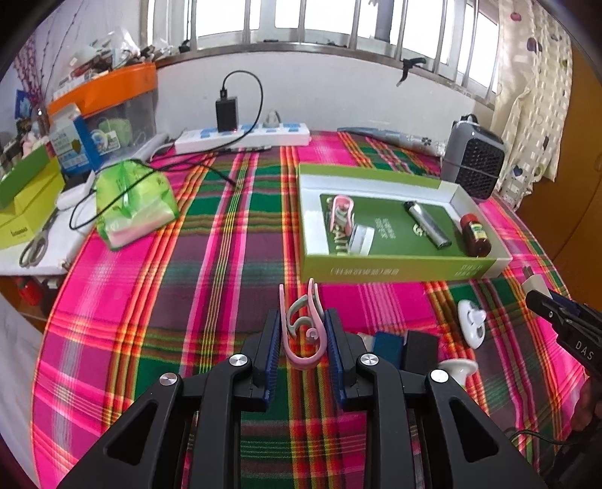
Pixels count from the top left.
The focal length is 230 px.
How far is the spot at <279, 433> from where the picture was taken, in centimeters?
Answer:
Approximately 11.0 centimeters.
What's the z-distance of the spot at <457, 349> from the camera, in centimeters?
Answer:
Approximately 14.8 centimeters.
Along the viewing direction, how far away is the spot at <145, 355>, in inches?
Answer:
Approximately 5.2 inches.
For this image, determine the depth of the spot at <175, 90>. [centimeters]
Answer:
Approximately 42.8 centimeters.
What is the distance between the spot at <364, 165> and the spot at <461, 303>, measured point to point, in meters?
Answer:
Approximately 0.276 meters.
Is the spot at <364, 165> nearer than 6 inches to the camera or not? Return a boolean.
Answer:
False
